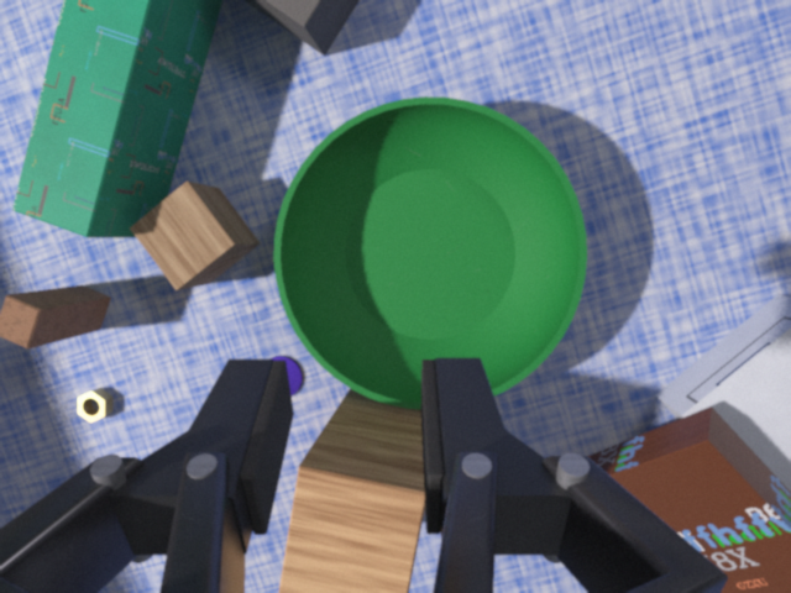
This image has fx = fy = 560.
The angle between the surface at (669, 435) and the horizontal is 90 degrees.
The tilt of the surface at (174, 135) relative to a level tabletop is 90 degrees.
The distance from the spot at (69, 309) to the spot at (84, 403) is 3 inches.
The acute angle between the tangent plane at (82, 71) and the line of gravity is 90 degrees.
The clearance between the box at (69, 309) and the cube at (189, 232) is 2 inches.
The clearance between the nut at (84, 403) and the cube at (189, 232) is 4 inches.
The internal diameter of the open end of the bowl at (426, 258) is 5 inches.
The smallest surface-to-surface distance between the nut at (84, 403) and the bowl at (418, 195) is 5 inches.
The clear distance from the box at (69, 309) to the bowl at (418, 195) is 4 inches.
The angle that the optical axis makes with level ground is 82 degrees.
